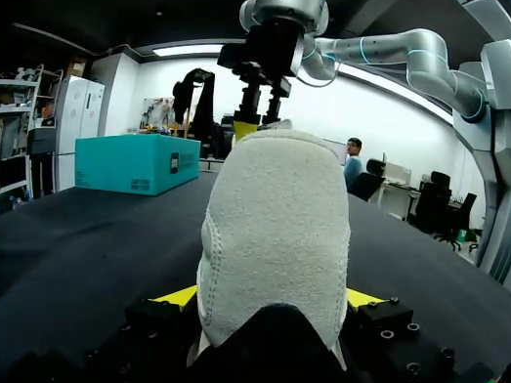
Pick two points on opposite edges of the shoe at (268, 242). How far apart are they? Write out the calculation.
Real size ≈ 5.7 cm
Endpoints: (201, 240), (348, 245)
Size in pixels = √((348 - 201)² + (245 - 240)²) = 147 px
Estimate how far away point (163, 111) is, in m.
2.83
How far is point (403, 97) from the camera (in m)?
2.87
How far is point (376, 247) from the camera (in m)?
0.30
